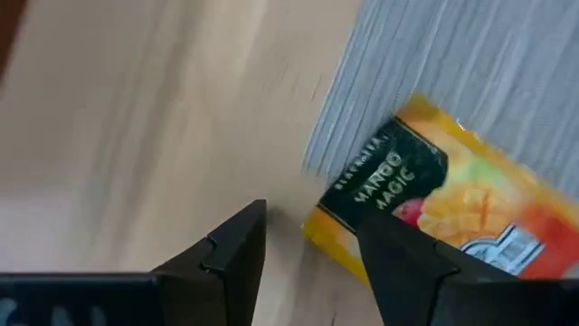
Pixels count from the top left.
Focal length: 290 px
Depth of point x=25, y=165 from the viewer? The distance from the camera to point x=25, y=165 is 10.6 cm.
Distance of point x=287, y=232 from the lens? Point x=287, y=232 sits 10.6 cm from the camera.
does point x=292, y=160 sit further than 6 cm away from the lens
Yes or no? Yes.
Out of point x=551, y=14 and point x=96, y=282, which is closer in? Looking at point x=551, y=14 and point x=96, y=282, what sits nearer the lens is point x=96, y=282.
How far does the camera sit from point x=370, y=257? Along the camera's viewing axis, point x=370, y=257 is 9.3 cm out.
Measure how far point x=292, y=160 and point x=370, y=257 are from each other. A string stretched from point x=292, y=160 to point x=370, y=257 would measure 4.1 cm.
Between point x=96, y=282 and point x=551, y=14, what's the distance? The actual distance between point x=96, y=282 and point x=551, y=14 is close to 14.7 cm.
